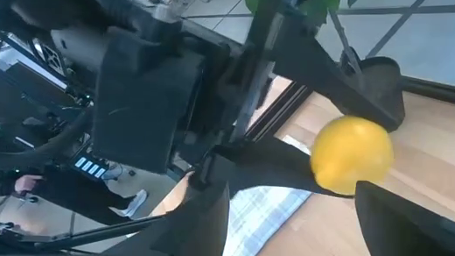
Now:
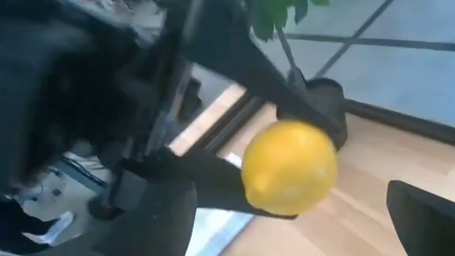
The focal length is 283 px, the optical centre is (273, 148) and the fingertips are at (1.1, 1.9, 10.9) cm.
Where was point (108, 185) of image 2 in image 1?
[204, 165]
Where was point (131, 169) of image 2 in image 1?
[221, 153]
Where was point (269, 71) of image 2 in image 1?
[332, 72]
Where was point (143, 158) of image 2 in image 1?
[229, 144]
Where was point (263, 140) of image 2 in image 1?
[328, 133]
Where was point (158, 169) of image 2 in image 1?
[241, 153]
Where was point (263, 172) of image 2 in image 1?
[330, 160]
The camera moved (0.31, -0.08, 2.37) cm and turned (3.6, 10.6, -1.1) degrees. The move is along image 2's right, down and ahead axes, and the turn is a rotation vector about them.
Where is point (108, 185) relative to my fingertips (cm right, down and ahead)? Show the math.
Match in image 1: (204, 165)
Lens distortion: small, but there's too little parallax to triangulate reliably
Depth by eye ≈ 14.2 cm
Right of the camera = (x - centre x) × depth / focal length = (108 - 273) × 14.2 / 283 = -8.3 cm
Down from the camera = (y - centre y) × depth / focal length = (185 - 148) × 14.2 / 283 = 1.9 cm
From the fingertips = (right, down, depth) - fingertips = (-8.3, 1.9, 14.2) - (1.1, 1.9, 10.9) = (-9.4, 0.0, 3.3) cm
Between the fingers? no
